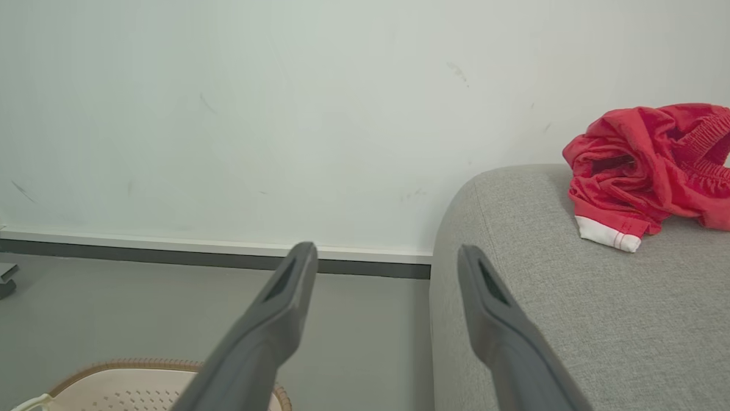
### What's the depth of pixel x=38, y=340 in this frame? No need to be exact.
Around 669 mm

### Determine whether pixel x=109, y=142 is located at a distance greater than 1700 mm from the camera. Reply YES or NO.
NO

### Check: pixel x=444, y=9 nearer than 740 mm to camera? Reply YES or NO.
YES

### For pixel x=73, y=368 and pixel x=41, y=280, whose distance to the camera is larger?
Pixel x=41, y=280

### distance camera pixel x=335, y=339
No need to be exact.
Around 657 mm

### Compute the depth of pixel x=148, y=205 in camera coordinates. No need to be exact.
Around 787 mm

